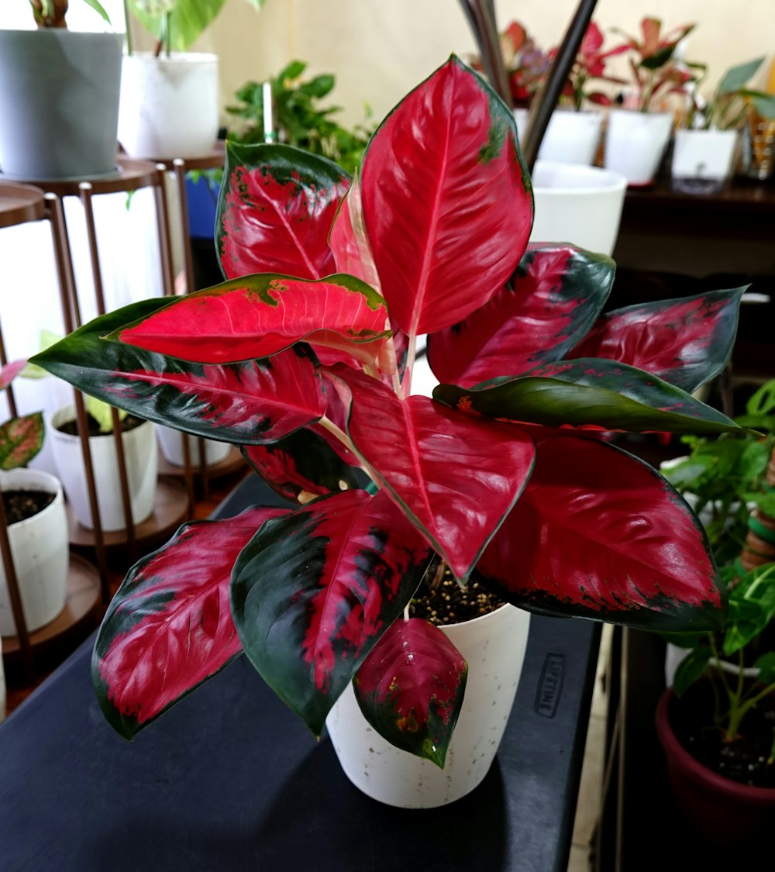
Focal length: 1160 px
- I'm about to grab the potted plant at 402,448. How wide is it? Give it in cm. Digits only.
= 42.7
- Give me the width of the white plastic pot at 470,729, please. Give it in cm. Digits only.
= 12.2
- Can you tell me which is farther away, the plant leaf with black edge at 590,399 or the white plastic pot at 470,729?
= white plastic pot
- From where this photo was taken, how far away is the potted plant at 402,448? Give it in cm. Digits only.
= 68.1
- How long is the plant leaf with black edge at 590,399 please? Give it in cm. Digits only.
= 18.4
